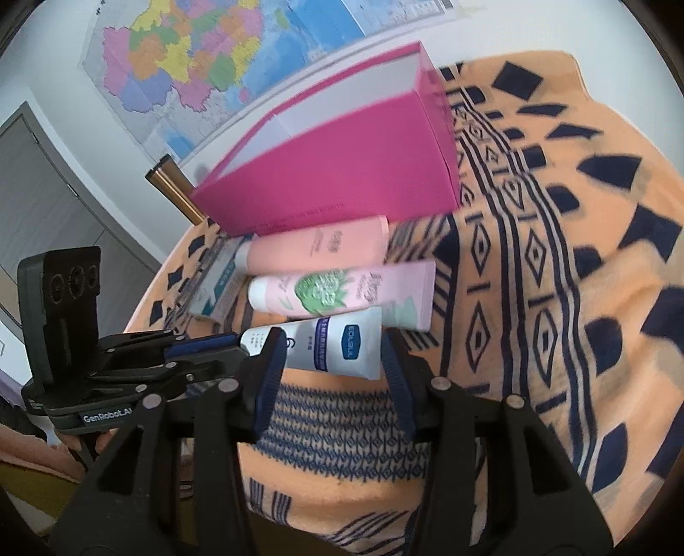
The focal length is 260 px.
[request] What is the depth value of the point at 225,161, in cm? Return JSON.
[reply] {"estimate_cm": 33.7}
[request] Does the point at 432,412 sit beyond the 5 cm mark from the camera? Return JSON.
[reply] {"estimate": true}
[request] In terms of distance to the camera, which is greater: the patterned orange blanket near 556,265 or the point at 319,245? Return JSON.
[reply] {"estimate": "point at 319,245"}
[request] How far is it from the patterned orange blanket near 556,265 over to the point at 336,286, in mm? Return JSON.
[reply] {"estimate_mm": 148}
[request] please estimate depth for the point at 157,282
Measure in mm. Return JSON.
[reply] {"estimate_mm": 503}
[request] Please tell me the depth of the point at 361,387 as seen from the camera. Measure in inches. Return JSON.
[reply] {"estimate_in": 5.7}
